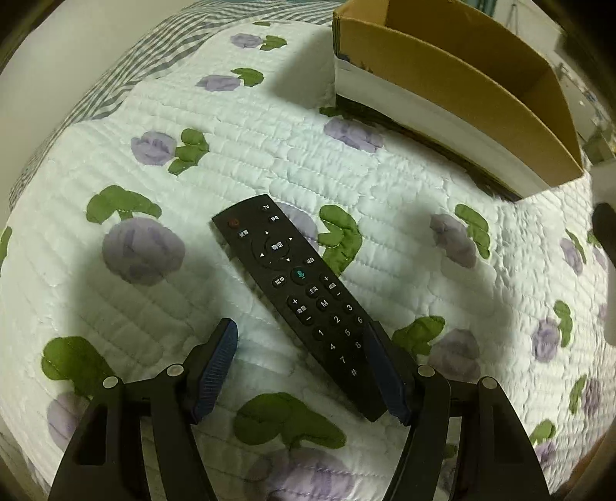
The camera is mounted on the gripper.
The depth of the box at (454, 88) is 9.8 centimeters.
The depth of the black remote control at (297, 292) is 12.1 centimeters.
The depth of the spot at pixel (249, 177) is 15.1 centimeters.
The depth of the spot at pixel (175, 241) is 12.5 centimeters.
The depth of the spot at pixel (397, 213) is 15.0 centimeters.
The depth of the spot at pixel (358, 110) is 17.4 centimeters.
